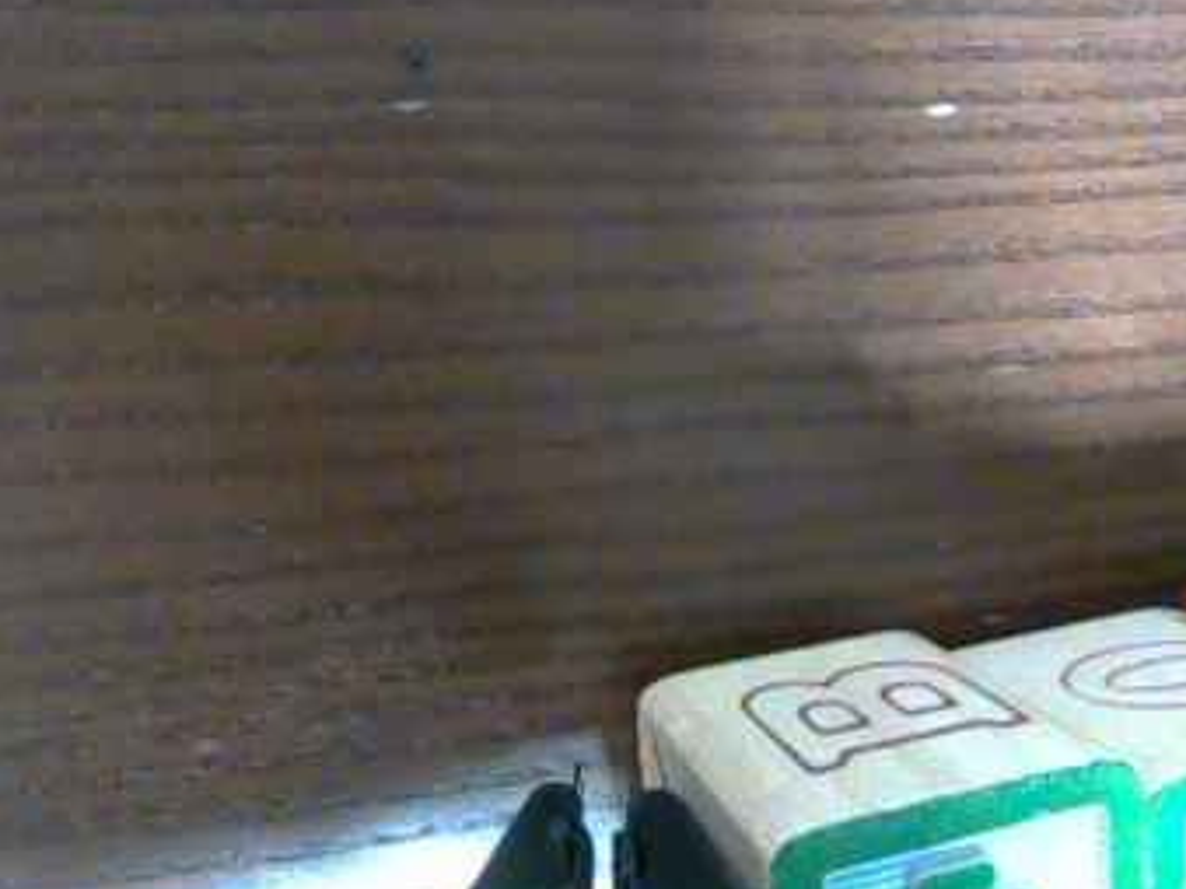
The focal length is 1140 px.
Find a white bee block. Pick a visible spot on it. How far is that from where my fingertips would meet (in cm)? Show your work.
Where the fingertips would meet: at (597, 849), depth ≈ 9.5 cm
White bee block: at (918, 817), depth ≈ 7.8 cm
Ahead = object depth − fingertip depth = 7.8 − 9.5 = -1.7 cm
Right of the fingertips ≈ 2.2 cm
Down from the fingertips ≈ -0.8 cm
Straight-line distance = √(ahead² + right² + down²) = √((-1.7)² + 2.2² + (-0.8)²) = 2.9 cm
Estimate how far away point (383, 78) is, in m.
0.096
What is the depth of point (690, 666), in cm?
11.1
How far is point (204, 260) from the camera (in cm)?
9.4
